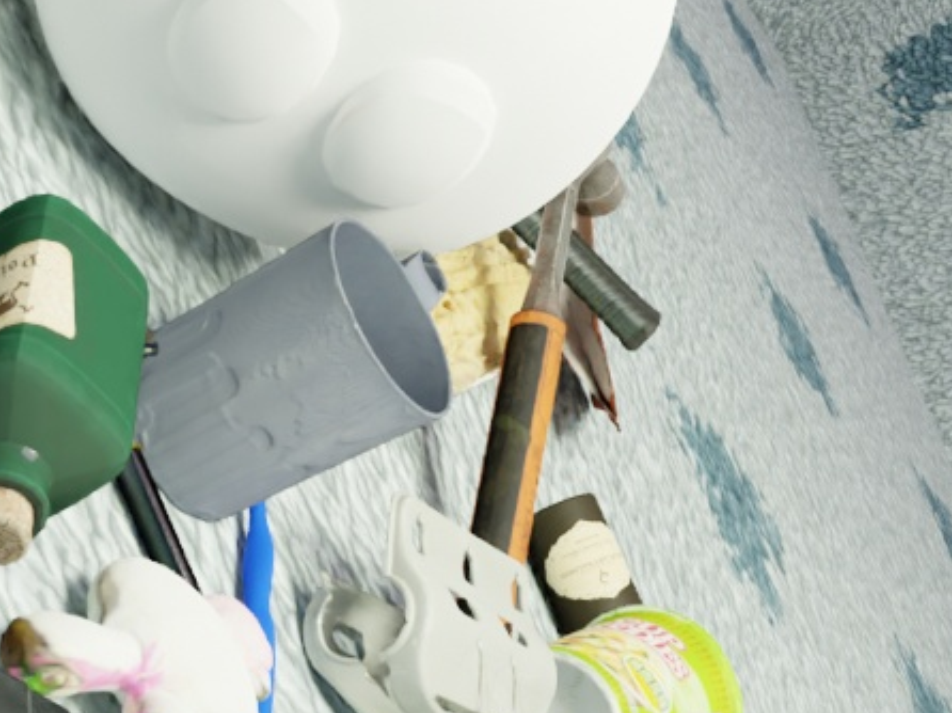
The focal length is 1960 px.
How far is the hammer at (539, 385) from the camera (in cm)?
96.0
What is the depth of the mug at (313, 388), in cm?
76.8
